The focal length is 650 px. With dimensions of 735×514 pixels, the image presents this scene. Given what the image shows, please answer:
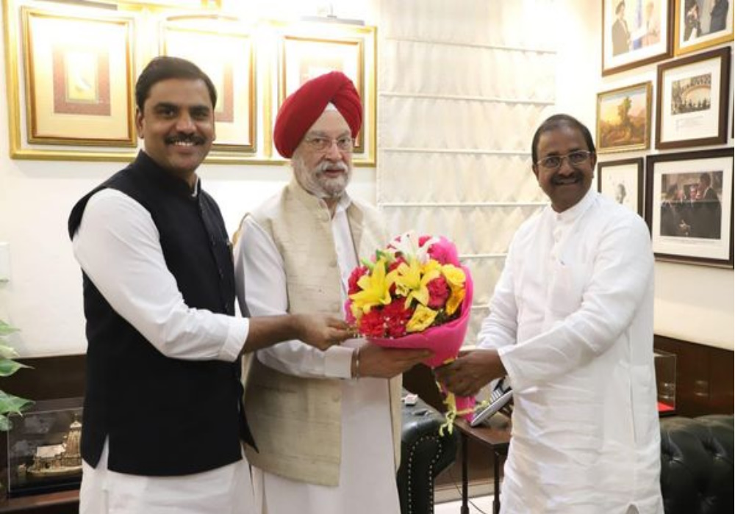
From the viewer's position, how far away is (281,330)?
1525mm

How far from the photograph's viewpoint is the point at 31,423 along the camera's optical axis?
8.71ft

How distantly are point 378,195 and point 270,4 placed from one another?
108cm

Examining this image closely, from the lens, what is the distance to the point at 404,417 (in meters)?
2.56

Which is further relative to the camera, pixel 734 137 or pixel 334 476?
pixel 734 137

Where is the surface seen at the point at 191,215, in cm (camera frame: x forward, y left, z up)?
(154, 42, 10)

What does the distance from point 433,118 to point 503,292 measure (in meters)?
1.60

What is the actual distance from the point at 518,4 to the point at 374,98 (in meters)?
1.01

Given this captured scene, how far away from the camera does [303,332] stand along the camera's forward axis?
153cm

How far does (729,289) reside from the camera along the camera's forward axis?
295 centimetres

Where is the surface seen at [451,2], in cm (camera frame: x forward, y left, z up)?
(346, -45, 136)

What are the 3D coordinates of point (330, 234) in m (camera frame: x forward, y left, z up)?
(1.71, 0.10, 0.06)

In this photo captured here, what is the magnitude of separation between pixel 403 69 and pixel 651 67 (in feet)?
4.17

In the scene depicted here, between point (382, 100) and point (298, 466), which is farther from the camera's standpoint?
point (382, 100)

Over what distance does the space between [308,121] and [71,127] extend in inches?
64.2

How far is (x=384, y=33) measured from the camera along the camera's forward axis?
10.9 ft

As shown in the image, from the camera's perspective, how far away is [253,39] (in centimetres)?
312

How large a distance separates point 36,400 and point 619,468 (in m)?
2.43

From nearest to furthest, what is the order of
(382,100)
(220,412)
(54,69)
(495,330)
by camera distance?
(220,412)
(495,330)
(54,69)
(382,100)

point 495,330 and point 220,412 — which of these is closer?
point 220,412

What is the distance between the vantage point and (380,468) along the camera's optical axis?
1.73 meters

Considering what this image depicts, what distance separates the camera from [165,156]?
1514mm

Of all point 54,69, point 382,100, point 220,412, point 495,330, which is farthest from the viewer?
point 382,100
